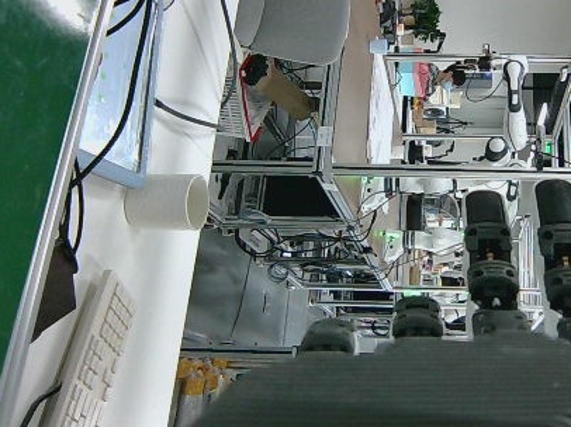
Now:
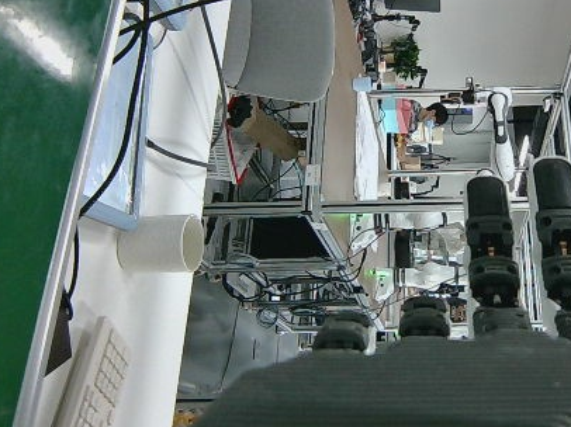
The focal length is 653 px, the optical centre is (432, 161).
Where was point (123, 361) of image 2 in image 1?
[128, 313]
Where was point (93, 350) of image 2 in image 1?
[98, 302]
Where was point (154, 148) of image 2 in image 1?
[162, 108]
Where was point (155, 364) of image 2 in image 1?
[160, 317]
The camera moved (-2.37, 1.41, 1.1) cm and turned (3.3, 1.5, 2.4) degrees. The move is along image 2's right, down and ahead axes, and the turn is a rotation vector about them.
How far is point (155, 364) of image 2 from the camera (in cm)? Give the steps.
Match in image 1: (160, 317)
Lens distortion: small
Without the rotation = (160, 317) rotated by (-3.3, -1.5, -2.4) degrees = (143, 371)
Shift in x = 143 - 155 = -12 px
Pixels from centre = 143 - 432 = -289 px
Depth = (focal length * move right - pixels from centre * move ahead) / shift = (653 * (-2.37) - (-289) * 1.1) / (-12) = (-1547.61 - (-317.9)) / (-12) = -1229.71 / (-12) = 102.5 cm
